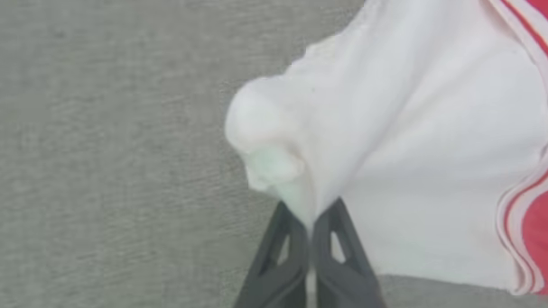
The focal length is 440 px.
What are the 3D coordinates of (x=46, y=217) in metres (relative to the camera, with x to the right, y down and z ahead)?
(-0.096, 0.027, 0.199)

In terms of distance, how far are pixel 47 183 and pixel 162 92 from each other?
63mm

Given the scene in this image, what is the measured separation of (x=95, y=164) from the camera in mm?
202

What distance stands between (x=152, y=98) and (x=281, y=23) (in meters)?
0.069

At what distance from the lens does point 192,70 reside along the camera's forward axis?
8.28 inches

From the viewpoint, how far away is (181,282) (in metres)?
0.188

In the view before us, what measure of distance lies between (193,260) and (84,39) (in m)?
0.116

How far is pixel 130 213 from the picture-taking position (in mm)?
196

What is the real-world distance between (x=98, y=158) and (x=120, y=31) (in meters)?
0.061

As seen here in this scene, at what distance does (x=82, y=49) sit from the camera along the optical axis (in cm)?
21.8

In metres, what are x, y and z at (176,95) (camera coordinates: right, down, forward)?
(-0.043, -0.026, 0.208)

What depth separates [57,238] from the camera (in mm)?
196

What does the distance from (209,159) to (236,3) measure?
7.8cm

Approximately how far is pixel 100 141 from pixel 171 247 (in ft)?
0.186

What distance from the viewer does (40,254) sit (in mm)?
195

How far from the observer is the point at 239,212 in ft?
0.630

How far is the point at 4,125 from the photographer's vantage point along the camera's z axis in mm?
211

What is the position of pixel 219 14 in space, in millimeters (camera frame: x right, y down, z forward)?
(-25, -66, 218)
